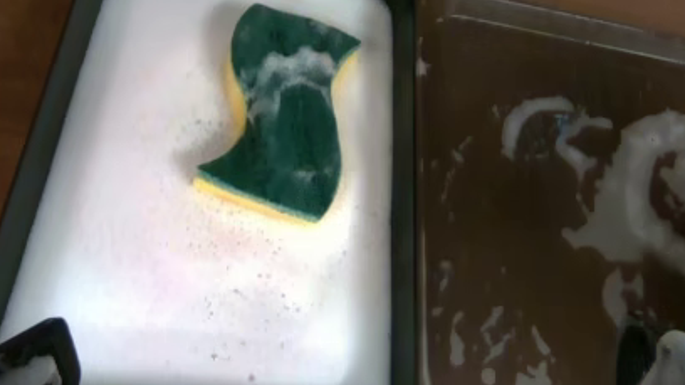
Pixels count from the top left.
How far does the hand have to reach forward to get level with the wet green sponge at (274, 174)? Tell me briefly.
Roughly 6.5 inches.
Would you say the wet green sponge is left or right of the gripper? Tell me briefly.
Left, that's it.
